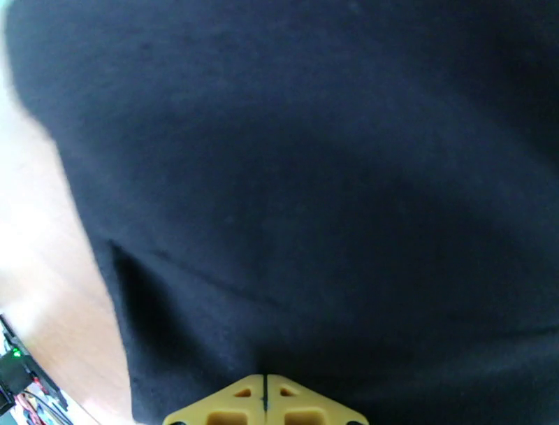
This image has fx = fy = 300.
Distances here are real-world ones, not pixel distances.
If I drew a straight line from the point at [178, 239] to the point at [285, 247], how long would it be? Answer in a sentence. That's roughly 0.036 m.
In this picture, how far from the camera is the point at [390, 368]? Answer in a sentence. The camera is 0.082 m from the point at [390, 368].
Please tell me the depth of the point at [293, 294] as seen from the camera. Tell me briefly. 0.086 m or so.
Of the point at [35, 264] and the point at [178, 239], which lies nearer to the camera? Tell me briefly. The point at [178, 239], I think.
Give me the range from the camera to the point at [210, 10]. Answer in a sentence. I'd estimate 0.064 m.
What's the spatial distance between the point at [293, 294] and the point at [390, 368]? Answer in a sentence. I get 0.041 m.
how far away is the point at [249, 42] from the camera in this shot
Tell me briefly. Depth: 0.066 m.
